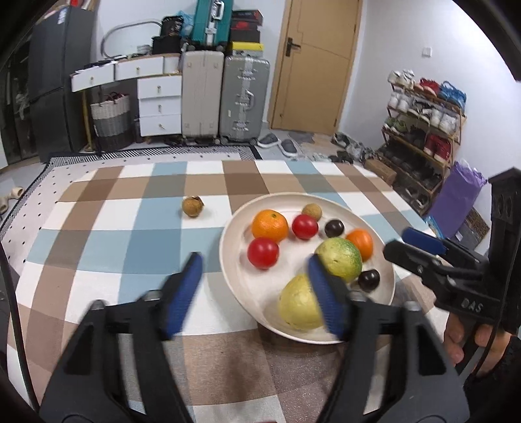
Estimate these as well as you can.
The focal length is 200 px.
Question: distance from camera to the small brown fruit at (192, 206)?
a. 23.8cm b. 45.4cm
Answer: a

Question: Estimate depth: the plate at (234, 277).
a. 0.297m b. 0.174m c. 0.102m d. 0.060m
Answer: b

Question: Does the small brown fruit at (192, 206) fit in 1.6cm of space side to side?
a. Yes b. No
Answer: b

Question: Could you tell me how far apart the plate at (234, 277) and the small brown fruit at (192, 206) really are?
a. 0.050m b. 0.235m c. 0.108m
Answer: c

